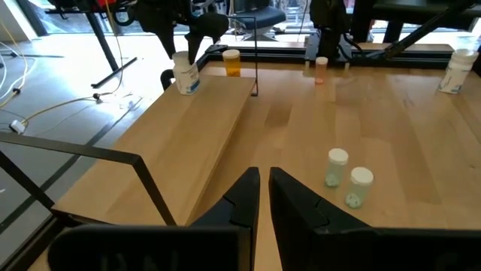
Query: Would a person facing the camera need to reach to their left to get the bottle at (338, 154)?
Result: yes
Query: If the arm reached for the image centre instead of the white cap at (361, 174), which way would it need to shift to reach the white cap at (361, 174), right or left?
Result: right
